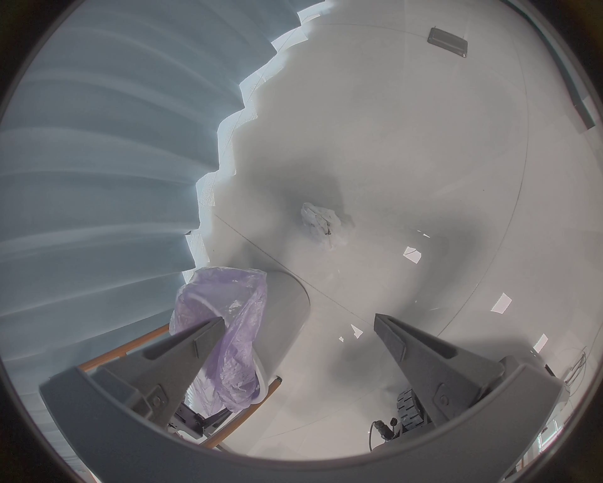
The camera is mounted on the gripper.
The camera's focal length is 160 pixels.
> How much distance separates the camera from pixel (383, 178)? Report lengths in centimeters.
about 28.6cm
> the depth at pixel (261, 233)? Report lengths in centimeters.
about 43.8cm
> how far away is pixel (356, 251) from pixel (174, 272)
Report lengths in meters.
about 0.587m
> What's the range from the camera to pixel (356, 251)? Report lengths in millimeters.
about 330mm
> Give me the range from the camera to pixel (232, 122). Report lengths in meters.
about 0.427m
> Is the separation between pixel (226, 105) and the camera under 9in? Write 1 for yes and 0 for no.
0
